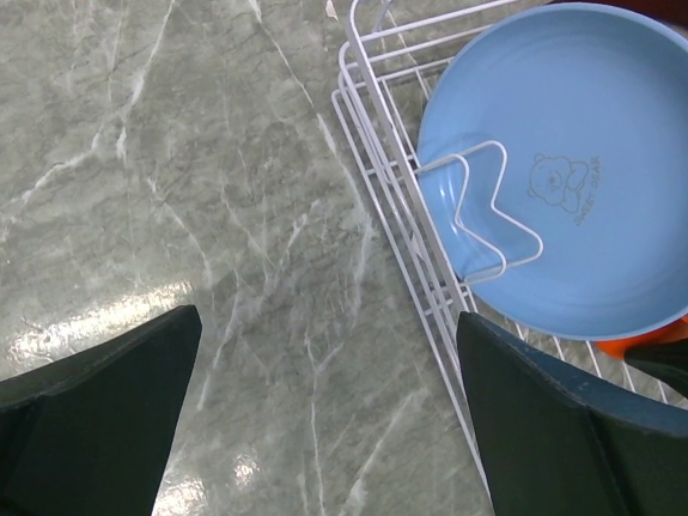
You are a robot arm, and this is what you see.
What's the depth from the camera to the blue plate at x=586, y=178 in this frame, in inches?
I'd say 11.1in.
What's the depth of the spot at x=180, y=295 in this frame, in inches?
I'd say 12.4in.
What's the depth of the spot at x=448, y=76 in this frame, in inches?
I'd say 12.1in.
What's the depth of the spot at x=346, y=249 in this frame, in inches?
I'd say 13.9in.
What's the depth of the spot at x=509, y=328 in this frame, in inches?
I'd say 15.3in.
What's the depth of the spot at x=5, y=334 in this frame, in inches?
I'd say 11.2in.
